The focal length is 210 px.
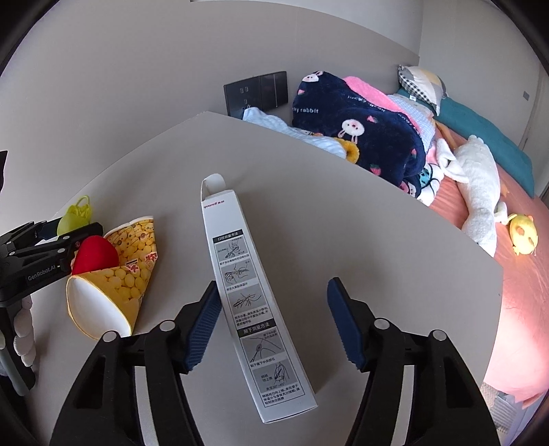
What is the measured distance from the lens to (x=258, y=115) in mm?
378

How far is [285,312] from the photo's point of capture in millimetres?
121

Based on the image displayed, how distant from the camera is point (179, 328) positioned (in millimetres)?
73

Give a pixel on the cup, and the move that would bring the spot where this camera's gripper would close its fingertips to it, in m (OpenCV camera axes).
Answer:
(117, 274), offset (-0.098, -0.009, -0.028)

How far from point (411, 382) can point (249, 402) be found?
0.099m

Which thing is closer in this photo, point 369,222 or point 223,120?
point 369,222

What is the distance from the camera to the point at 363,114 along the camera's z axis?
0.326m

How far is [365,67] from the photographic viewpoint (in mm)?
621

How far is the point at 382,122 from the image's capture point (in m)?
0.312

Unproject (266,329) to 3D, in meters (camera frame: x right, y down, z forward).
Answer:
(-0.004, 0.046, 0.090)

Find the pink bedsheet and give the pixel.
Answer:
(528, 309)

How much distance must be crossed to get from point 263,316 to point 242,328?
0.44 inches

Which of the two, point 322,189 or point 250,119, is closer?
point 322,189

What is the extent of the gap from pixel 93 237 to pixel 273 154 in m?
0.190

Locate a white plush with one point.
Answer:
(480,192)

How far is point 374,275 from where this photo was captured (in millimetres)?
132

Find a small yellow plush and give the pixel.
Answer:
[523, 233]

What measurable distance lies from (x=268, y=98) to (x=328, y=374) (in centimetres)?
47.9

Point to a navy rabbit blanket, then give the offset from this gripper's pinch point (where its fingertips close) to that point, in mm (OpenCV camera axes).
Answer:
(360,130), offset (151, -215, 193)

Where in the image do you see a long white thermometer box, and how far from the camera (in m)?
(252, 302), 0.099 m

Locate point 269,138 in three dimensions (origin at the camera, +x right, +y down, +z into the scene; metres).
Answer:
(-0.007, -0.114, 0.241)

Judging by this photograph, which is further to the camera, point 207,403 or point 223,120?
point 223,120

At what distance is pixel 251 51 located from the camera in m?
0.295
